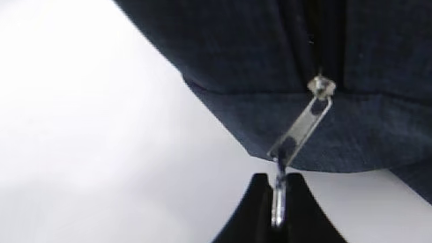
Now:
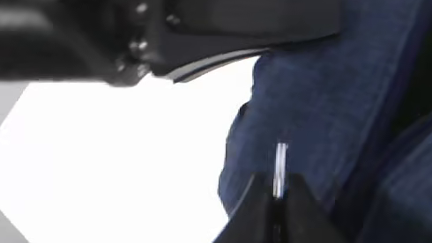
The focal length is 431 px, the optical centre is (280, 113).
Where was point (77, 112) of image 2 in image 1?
out of view
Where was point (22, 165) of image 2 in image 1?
out of view
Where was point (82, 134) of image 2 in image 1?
out of view
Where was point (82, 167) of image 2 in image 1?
out of view
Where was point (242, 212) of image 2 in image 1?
on the gripper
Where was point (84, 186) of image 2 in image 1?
out of view
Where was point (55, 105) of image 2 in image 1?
out of view
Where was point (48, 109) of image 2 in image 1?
out of view
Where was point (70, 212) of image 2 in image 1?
out of view
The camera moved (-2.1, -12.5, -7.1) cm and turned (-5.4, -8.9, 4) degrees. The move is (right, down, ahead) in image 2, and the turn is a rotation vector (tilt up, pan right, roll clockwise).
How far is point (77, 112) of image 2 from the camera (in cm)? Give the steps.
In image 1: out of view, so can't triangulate
Estimated depth ~ 55.1 cm
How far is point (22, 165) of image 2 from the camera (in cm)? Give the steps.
In image 1: out of view, so can't triangulate
Estimated depth ~ 56.5 cm
